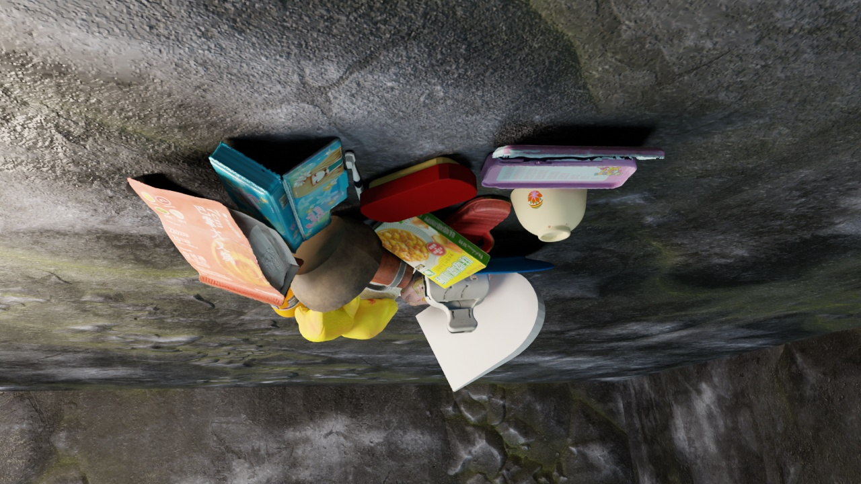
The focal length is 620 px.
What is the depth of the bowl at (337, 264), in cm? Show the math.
Edge pixels: (297, 298), (373, 230)
Physical size ≈ 16.0 cm
Size in the image = √((373 - 297)² + (298 - 230)²) = 102 px
Depth = focal length × physical size / size in the image = 620 × 16.0 / 102 = 97.3 cm
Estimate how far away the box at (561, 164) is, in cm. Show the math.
Edge pixels: (486, 157), (664, 157)
Physical size ≈ 23.7 cm
Size in the image = 664 - 486 = 178 px
Depth = focal length × physical size / size in the image = 620 × 23.7 / 178 = 82.6 cm
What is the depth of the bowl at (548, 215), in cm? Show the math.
Edge pixels: (511, 202), (586, 202)
Physical size ≈ 11.6 cm
Size in the image = 586 - 511 = 75 px
Depth = focal length × physical size / size in the image = 620 × 11.6 / 75 = 95.9 cm
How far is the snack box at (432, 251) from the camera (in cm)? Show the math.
Edge pixels: (382, 222), (463, 279)
Physical size ≈ 16.2 cm
Size in the image = √((463 - 382)² + (279 - 222)²) = 99 px
Depth = focal length × physical size / size in the image = 620 × 16.2 / 99 = 101.5 cm
